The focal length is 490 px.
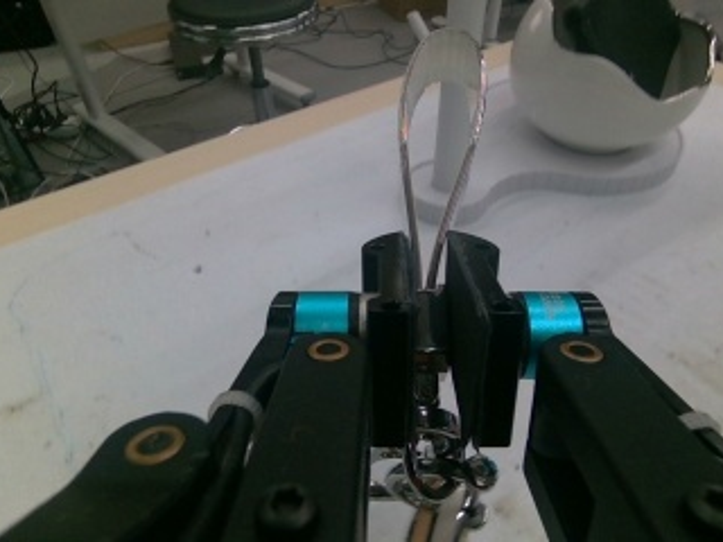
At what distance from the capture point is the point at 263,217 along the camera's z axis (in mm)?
325

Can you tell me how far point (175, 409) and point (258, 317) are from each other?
0.06 metres

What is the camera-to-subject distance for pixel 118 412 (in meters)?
0.23

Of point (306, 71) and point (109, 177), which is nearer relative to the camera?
point (109, 177)

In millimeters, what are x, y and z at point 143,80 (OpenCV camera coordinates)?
(-834, -733, 1909)

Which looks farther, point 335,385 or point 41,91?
point 41,91

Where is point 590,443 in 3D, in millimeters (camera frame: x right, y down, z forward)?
(27, 21, 57)

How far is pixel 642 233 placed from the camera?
30.9 centimetres

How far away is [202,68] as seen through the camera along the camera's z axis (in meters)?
1.90

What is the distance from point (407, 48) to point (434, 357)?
7.407 ft

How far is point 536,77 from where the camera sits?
0.32 metres

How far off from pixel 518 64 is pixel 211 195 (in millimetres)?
233

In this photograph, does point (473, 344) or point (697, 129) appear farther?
point (697, 129)

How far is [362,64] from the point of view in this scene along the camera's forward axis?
2005 millimetres

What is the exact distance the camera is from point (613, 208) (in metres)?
0.33

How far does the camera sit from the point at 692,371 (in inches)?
9.29

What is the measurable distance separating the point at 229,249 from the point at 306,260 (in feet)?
0.16

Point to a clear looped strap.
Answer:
(446,125)
